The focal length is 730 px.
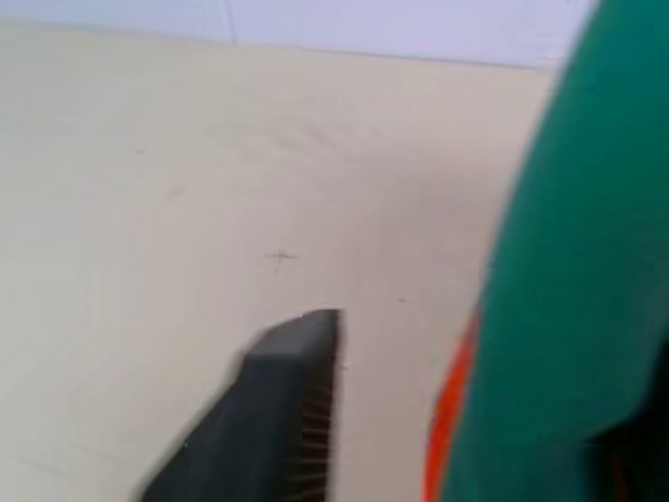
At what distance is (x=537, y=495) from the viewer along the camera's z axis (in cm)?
7.1

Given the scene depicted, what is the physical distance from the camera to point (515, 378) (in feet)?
0.209

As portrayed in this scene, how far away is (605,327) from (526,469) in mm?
18

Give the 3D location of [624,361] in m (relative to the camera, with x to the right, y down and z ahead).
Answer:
(0.026, 0.010, 0.062)

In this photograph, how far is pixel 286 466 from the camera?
0.067 metres

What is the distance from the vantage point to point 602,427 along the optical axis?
0.068m

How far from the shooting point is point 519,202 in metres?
0.062

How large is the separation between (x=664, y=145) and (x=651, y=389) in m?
0.030

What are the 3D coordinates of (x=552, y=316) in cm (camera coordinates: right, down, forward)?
(1.9, 0.6, 6.0)

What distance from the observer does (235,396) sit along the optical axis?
0.249 feet

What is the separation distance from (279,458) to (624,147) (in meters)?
0.041

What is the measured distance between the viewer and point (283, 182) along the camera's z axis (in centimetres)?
42.4

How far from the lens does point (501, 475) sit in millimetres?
71

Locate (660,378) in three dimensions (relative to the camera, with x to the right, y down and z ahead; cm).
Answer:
(3.4, 1.3, 7.2)

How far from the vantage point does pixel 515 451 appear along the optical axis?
0.068m
